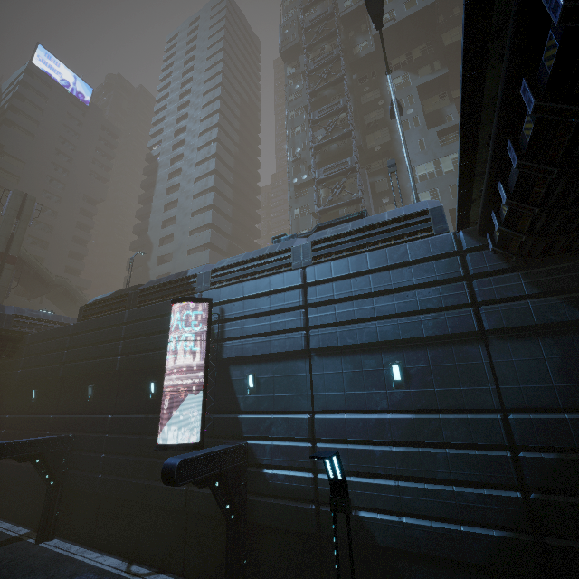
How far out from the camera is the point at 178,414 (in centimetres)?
1403

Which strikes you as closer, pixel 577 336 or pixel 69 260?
pixel 577 336

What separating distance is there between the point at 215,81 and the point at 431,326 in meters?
55.7

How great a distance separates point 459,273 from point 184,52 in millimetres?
71773

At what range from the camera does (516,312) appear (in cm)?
874

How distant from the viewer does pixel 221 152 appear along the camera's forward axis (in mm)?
43844

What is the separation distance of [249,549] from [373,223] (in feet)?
43.9

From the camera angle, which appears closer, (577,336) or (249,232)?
(577,336)

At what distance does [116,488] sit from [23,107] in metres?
65.0

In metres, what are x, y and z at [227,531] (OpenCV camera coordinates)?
(-2.18, 8.52, 10.20)

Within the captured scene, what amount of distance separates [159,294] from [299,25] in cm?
4599

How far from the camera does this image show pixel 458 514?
8031 mm

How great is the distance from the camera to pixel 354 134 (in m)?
28.8

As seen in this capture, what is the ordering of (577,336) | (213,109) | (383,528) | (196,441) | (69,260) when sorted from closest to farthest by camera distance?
(577,336), (383,528), (196,441), (213,109), (69,260)

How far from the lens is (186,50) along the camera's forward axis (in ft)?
188

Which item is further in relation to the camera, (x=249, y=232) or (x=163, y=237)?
(x=249, y=232)

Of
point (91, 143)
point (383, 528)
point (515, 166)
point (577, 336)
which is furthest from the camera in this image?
point (91, 143)

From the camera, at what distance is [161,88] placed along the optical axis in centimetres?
5797

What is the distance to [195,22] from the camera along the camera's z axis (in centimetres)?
6031

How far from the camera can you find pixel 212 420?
1269 cm

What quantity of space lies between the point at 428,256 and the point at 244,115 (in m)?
55.7

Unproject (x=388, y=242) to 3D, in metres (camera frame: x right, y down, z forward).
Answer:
(3.99, -1.88, 11.66)

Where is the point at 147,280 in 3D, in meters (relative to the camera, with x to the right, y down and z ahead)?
(-20.30, -1.36, 41.50)
